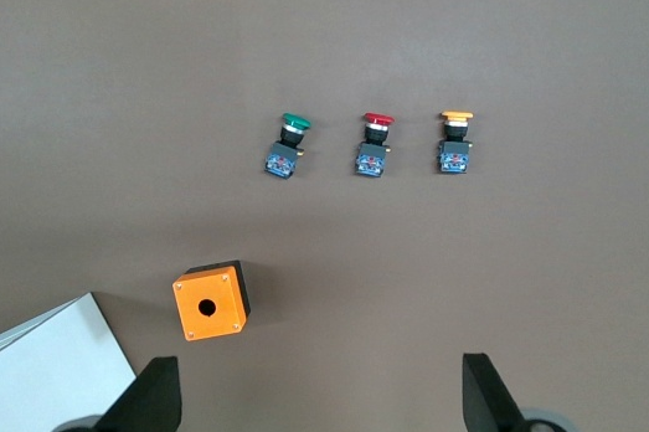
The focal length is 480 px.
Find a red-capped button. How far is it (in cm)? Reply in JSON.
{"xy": [376, 118], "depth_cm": 61.0}
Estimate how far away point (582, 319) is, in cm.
67.2
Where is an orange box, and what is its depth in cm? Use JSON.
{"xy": [210, 294], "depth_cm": 59.8}
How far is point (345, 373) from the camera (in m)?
0.680
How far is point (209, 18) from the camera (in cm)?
61.4
